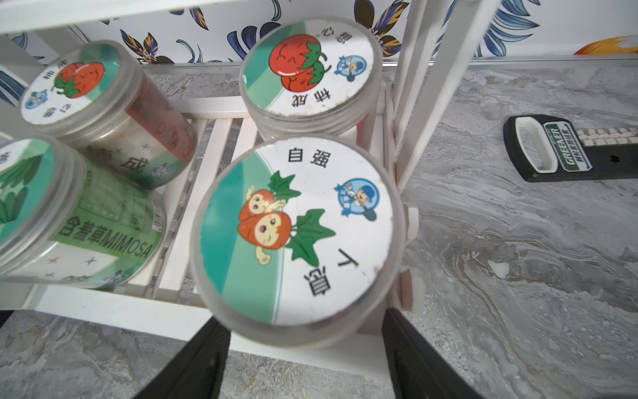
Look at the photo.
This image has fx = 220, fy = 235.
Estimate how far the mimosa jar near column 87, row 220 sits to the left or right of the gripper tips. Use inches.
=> left by 5.6
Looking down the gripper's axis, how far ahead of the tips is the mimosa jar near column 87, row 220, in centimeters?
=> 5.6
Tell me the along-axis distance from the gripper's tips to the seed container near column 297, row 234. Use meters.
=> 0.008
